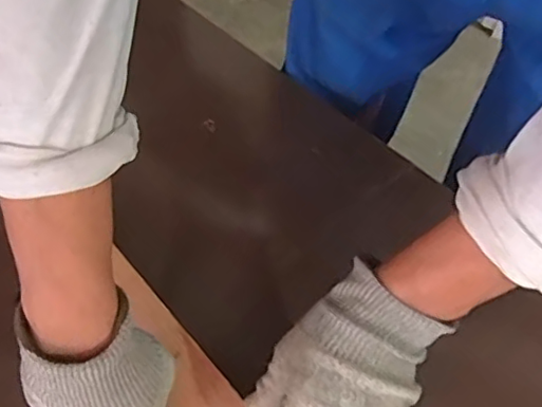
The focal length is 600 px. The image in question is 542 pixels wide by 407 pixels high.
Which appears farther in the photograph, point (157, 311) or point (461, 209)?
point (157, 311)

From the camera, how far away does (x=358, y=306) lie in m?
0.446

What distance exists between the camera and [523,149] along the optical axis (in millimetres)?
385

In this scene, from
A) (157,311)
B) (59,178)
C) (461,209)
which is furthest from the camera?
(157,311)

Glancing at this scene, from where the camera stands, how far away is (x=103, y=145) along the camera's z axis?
28.3 cm

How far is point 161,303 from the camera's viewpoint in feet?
1.722

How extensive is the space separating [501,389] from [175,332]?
35.9cm

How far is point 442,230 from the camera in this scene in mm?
419

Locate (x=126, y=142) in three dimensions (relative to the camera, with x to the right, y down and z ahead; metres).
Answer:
(-0.073, -0.030, 0.293)

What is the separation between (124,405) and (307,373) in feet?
0.443

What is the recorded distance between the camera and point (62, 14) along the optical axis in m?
0.247

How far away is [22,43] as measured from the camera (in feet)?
0.802

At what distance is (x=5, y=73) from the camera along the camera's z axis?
0.252 meters

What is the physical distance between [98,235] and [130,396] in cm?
10.2

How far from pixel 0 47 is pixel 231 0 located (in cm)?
134.0

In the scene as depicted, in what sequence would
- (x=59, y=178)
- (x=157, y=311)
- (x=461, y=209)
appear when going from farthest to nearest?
(x=157, y=311)
(x=461, y=209)
(x=59, y=178)

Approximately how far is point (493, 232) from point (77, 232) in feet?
0.772

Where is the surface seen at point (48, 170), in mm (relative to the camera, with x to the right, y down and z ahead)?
(-104, -14, 268)

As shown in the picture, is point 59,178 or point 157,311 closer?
point 59,178

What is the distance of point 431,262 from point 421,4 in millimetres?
309

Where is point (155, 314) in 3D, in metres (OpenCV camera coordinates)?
(-0.101, 0.096, 0.522)

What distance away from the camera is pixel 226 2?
1511 millimetres
